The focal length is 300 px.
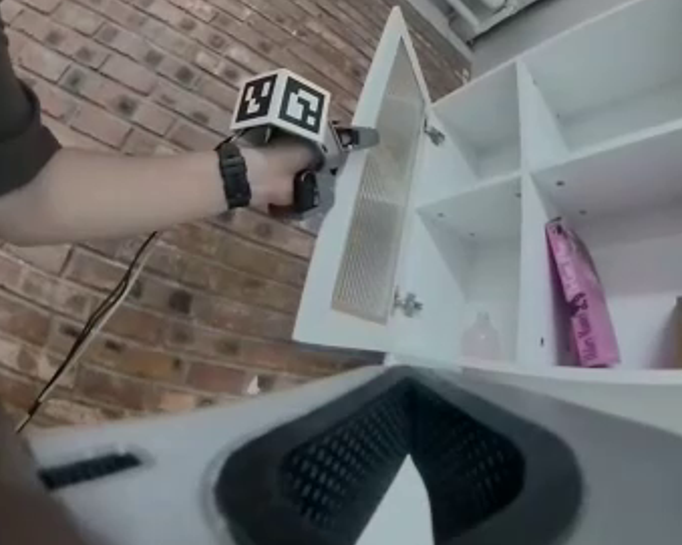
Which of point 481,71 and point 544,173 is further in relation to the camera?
point 481,71

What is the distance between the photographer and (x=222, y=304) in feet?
1.912

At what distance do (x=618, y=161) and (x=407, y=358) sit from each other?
0.524 meters

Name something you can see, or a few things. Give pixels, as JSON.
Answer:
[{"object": "door", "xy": [371, 210]}]

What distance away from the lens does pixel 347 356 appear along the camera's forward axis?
707 millimetres

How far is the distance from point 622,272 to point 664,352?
6.57 inches

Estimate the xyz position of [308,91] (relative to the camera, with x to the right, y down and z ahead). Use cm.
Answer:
(-4.2, -19.0, 29.5)

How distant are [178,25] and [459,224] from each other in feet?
2.556

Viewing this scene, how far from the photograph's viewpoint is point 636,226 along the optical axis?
1.298 feet

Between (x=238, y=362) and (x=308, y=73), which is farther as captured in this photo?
(x=308, y=73)

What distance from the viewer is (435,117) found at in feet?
2.299

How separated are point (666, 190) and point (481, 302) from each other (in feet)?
1.528

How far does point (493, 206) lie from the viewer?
0.537 m

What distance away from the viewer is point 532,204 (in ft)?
1.334

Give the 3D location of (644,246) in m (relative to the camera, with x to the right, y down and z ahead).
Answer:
(0.545, -0.027, 0.379)

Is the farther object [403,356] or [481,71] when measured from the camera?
[481,71]

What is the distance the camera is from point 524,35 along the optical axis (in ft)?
2.785

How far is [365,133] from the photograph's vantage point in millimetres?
371
